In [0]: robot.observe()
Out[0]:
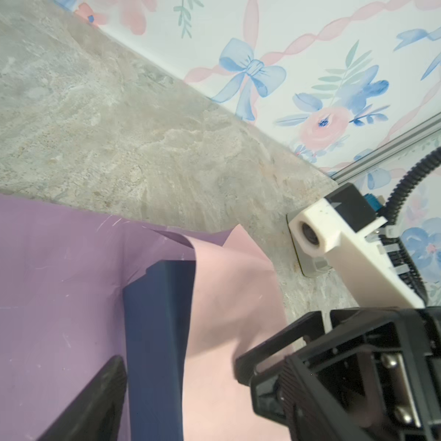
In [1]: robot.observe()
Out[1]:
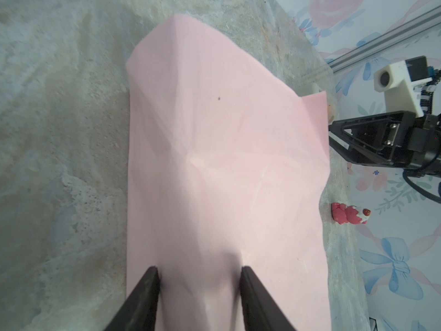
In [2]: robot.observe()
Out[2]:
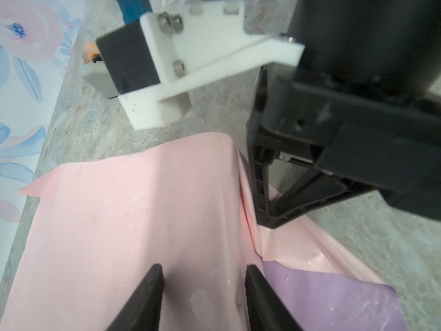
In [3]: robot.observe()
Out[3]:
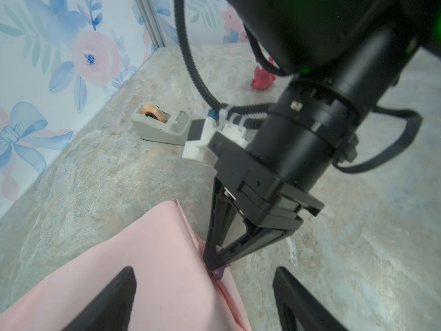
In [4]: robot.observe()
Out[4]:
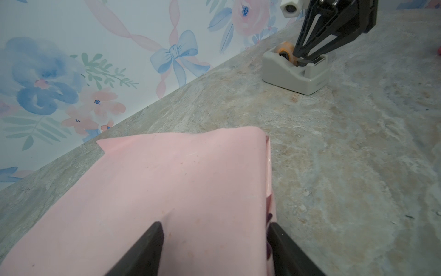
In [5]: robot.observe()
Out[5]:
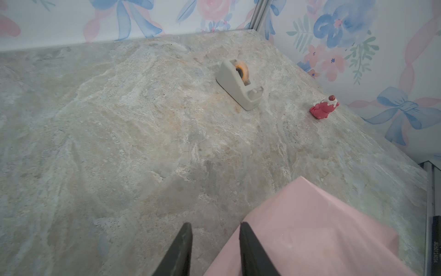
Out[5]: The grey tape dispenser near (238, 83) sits 30.8 centimeters from the gripper's fingertips.
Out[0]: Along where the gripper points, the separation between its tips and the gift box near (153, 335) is 6.6 centimeters.
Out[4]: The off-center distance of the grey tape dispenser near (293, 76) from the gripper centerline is 13.7 centimeters to the right.
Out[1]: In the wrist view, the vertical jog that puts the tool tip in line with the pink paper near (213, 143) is 6.0 centimeters up.
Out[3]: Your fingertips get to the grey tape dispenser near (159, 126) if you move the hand 8.3 centimeters to the left, 0.0 centimeters up and 28.1 centimeters forward.
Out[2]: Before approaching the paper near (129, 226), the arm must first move 4.6 centimeters to the left and 0.3 centimeters up.
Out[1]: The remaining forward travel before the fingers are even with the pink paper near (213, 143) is 1.8 centimeters.
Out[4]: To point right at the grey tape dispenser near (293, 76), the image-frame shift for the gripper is up.
